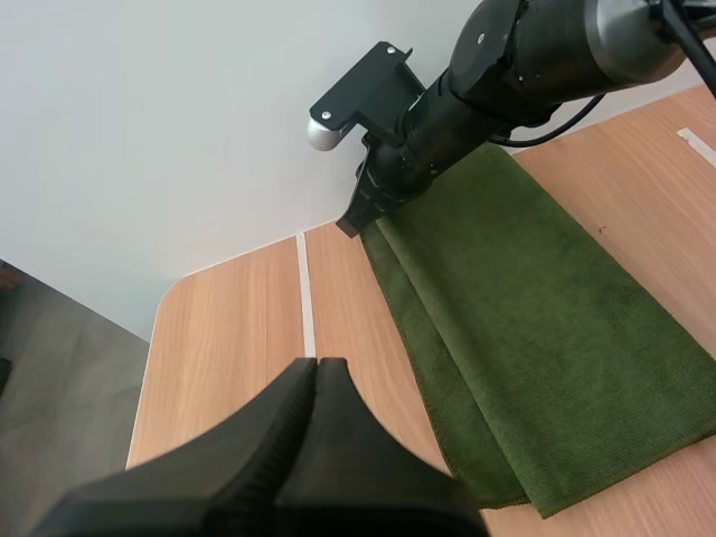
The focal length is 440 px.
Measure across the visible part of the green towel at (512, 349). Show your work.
True size ≈ 21.6 cm
Edge pixels: (427, 411), (623, 271)
Apparent size = √((623 - 427)² + (411 - 271)²) = 241 px
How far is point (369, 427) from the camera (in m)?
0.078
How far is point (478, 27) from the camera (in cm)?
25.8
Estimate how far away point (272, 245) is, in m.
0.575
